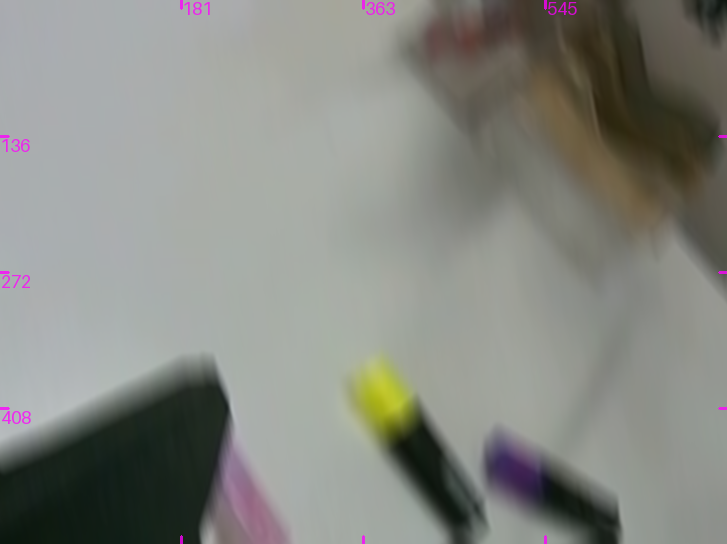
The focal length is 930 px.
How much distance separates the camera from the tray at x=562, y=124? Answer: ~0.711 meters.
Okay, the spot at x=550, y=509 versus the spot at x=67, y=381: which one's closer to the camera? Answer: The spot at x=67, y=381.
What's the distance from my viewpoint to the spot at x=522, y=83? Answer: ~0.700 meters.
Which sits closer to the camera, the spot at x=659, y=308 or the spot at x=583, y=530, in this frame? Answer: The spot at x=583, y=530.
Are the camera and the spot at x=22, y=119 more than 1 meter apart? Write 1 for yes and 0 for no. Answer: 0
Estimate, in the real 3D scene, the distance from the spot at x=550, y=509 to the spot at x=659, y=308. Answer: ~0.251 meters.
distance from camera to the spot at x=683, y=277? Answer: ~0.777 meters.
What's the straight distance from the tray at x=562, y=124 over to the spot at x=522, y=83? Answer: ~0.045 meters.
